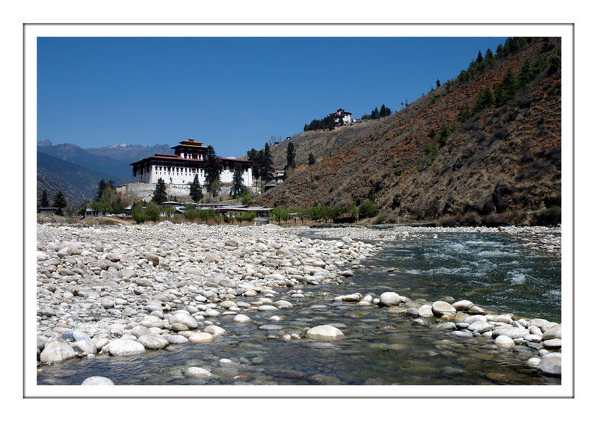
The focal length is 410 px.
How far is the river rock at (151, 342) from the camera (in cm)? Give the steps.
Opposite edges: (137, 339), (168, 344)
Physical size ≈ 38.8 cm
Apparent size = sqrt((168 - 137)^2 + (344 - 339)^2) = 31 px
Depth = focal length * physical size / apparent size = 410 * 38.8 / 31 = 513.2 cm
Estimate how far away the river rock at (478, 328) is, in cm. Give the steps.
Opposite edges: (468, 326), (492, 328)
Physical size ≈ 34.6 cm
Apparent size = sqrt((492 - 468)^2 + (328 - 326)^2) = 24 px
Depth = focal length * physical size / apparent size = 410 * 34.6 / 24 = 591.1 cm
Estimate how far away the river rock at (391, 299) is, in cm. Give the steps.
Opposite edges: (379, 299), (401, 299)
Physical size ≈ 41.3 cm
Apparent size = 401 - 379 = 22 px
Depth = focal length * physical size / apparent size = 410 * 41.3 / 22 = 769.7 cm
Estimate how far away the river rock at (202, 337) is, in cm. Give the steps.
Opposite edges: (188, 337), (214, 337)
Physical size ≈ 33.9 cm
Apparent size = 214 - 188 = 26 px
Depth = focal length * physical size / apparent size = 410 * 33.9 / 26 = 534.6 cm
